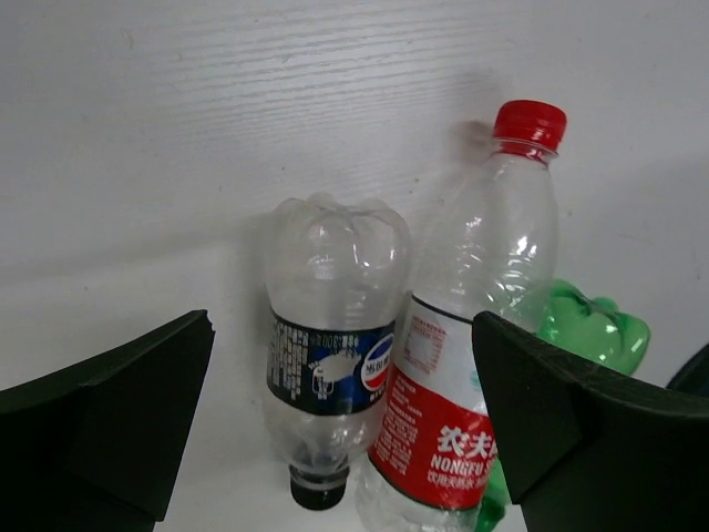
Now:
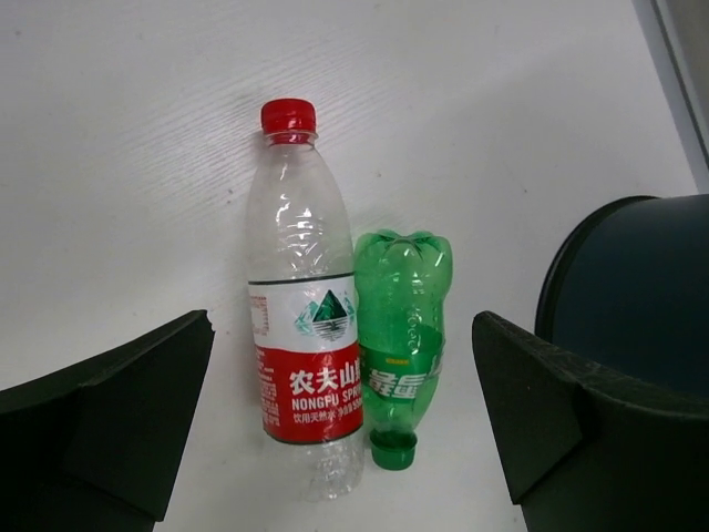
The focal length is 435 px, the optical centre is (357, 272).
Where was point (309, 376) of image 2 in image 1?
[464, 437]
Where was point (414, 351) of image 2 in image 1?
hidden
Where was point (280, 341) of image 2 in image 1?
[443, 387]
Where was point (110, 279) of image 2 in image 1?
[255, 240]
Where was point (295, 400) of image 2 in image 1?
[437, 457]
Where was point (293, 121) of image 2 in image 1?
[539, 132]
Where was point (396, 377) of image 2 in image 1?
hidden
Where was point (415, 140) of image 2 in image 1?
[621, 186]
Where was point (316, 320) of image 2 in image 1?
hidden
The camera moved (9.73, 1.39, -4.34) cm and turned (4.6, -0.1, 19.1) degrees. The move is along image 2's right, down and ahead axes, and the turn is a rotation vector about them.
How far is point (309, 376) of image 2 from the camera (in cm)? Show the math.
In image 1: (464, 437)
Lens distortion: small
Corrected for the turn = (464, 437) rotated by (-4.6, 0.1, -19.1) degrees = (524, 431)
Shift in x = 524 - 309 = 215 px
Pixels from centre = 524 - 357 = 167 px
Depth = (focal length * move right - pixels from centre * move ahead) / shift = (435 * 9.73 - 167 * (-4.34)) / 215 = (4232.55 - (-724.78)) / 215 = 4957.33 / 215 = 23.1 cm
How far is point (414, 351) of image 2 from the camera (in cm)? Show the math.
In image 1: hidden, so can't triangulate
Estimated depth ≈ 25.4 cm
